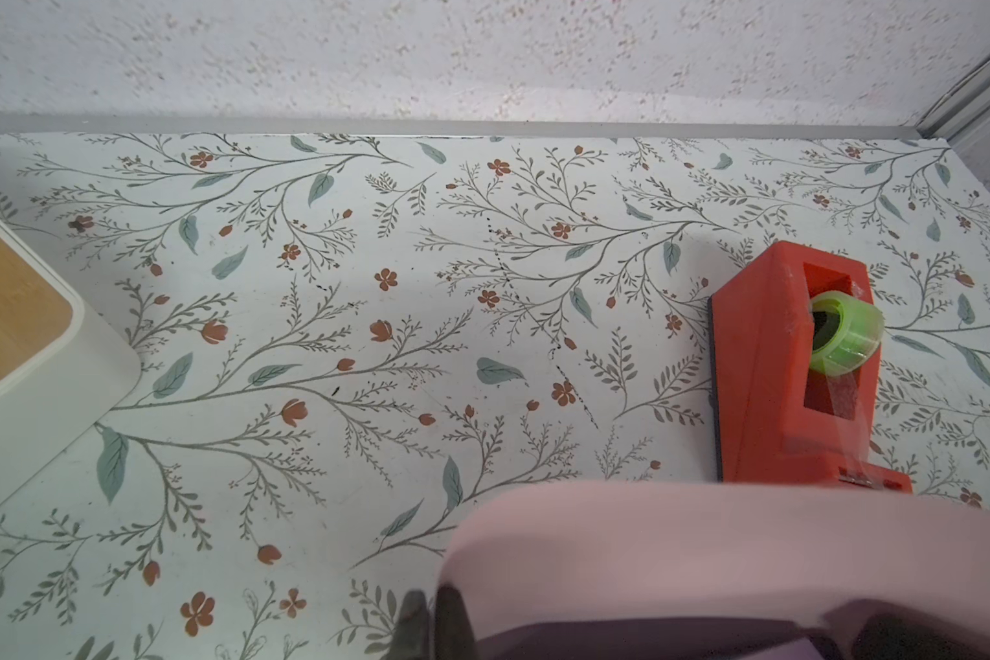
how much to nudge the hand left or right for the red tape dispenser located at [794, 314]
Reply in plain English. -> Lining my fingers up with the red tape dispenser located at [794, 314] takes a sideways move of 203 mm to the right.
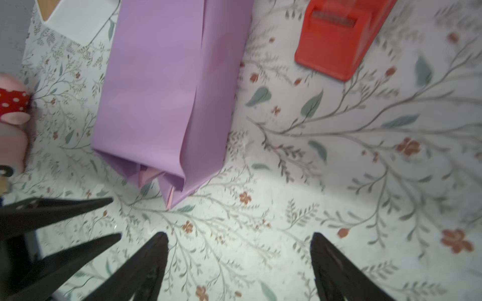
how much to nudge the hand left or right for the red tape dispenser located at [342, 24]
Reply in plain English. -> Lining my fingers up with the red tape dispenser located at [342, 24] takes a sideways move of 73 mm to the right.
